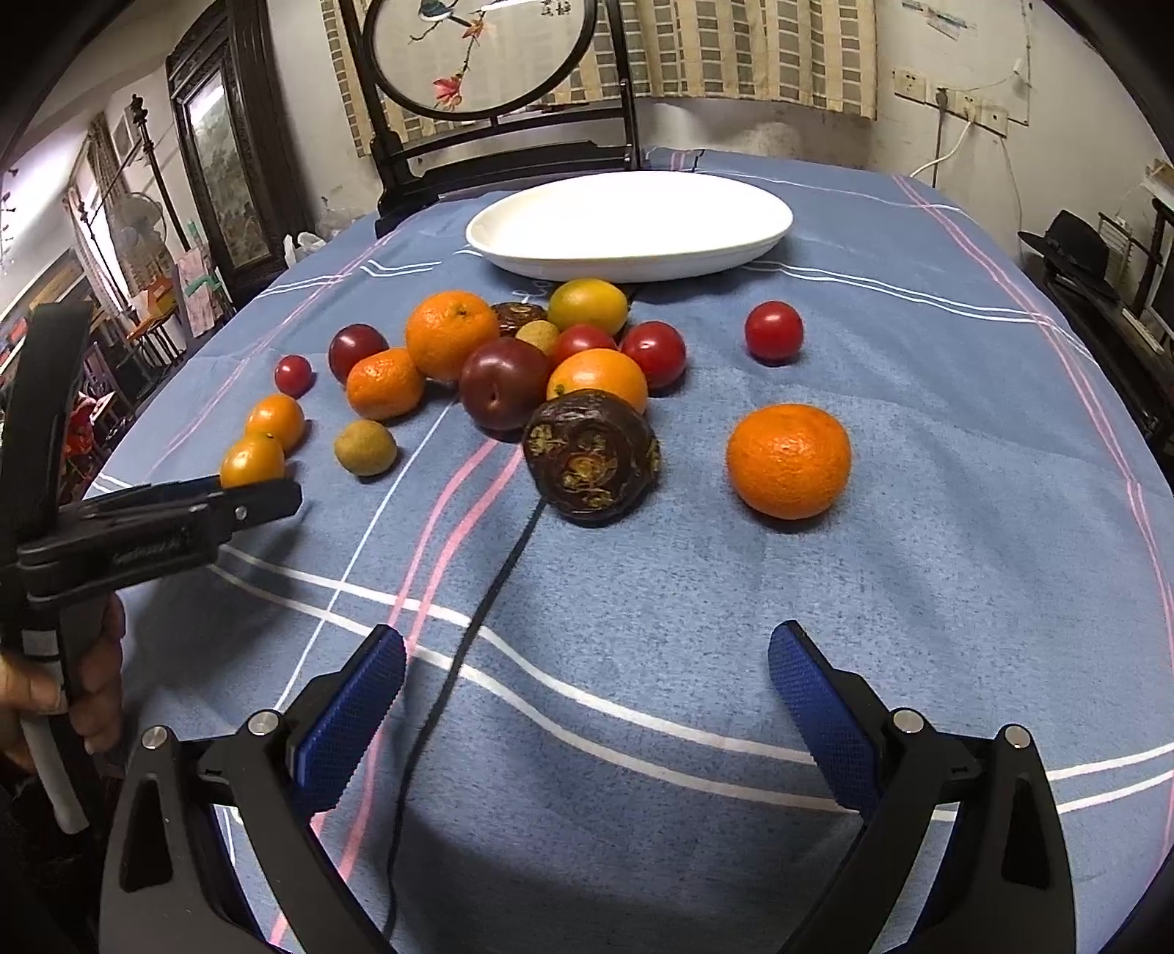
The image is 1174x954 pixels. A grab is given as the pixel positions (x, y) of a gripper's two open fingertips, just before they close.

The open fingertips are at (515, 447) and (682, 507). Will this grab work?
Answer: Yes

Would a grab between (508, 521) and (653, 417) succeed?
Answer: Yes

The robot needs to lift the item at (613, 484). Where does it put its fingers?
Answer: [[503, 491], [688, 454]]

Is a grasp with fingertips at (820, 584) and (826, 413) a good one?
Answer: Yes

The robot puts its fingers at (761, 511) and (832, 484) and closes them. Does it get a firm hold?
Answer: No

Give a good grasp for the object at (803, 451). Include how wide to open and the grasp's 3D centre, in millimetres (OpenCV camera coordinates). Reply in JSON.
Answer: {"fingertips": [[682, 517], [859, 441]], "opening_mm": 82, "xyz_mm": [68, -8, 150]}

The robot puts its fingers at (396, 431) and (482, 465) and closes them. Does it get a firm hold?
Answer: No

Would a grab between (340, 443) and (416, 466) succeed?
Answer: Yes

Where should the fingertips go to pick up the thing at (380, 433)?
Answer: [[331, 474], [415, 441]]

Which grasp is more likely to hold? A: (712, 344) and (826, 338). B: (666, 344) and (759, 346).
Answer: A

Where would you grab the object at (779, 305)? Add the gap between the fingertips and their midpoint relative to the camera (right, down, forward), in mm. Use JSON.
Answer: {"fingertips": [[727, 338], [814, 342]], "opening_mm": 46, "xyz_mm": [91, -79, 203]}

